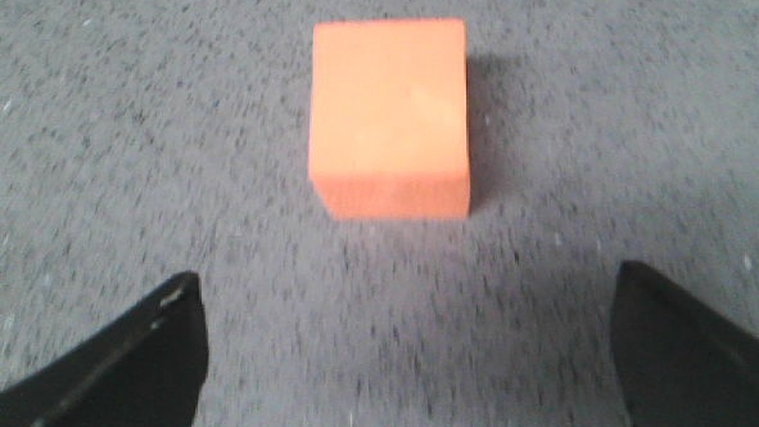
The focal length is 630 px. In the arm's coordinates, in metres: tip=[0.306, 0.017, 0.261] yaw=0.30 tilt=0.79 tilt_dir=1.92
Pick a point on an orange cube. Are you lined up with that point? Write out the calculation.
Orange cube: pixel (389, 106)
Spot straight below the gripper: (442, 381)
Offset right in the picture ≈ -0.015 m
Offset up in the picture ≈ 0.090 m
Picture right, in the arm's axes = (cos(yaw), sin(yaw)) = (cos(0.30), sin(0.30)) = (0.955, 0.296)
Picture up, in the arm's axes = (-sin(yaw), cos(yaw)) = (-0.296, 0.955)
Move = offset right * picture right + offset up * picture up = -0.015 * (0.955, 0.296) + 0.090 * (-0.296, 0.955) = (-0.041, 0.082) m
Goal = tip + move = (0.306, 0.017) + (-0.041, 0.082) = (0.265, 0.099) m
Length of the move = sqrt((-0.041)^2 + 0.082^2) = 0.092 m
Lined up (within 0.02 m)? 0.092 >= 0.02, so no
